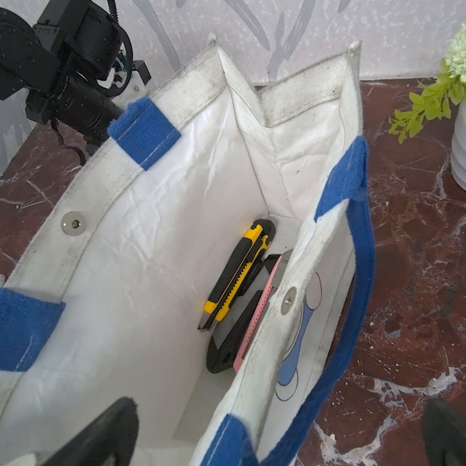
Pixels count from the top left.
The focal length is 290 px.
Q: Where is the yellow-and-black cutter near 257,240 left-right relative to the gripper fingers, and how far?
A: 2.9 centimetres to the left.
Q: What translation, sideways and vertical only, points the jaws at the white pouch near 219,154?
A: 5.5 centimetres to the left, then 3.9 centimetres up.
Q: Camera distance of the yellow-and-black cutter near 257,240?
A: Approximately 38.0 centimetres.
Q: How far forward of the tool tip is the white pouch near 219,154, along the tool axis?
A: Approximately 20.9 centimetres.
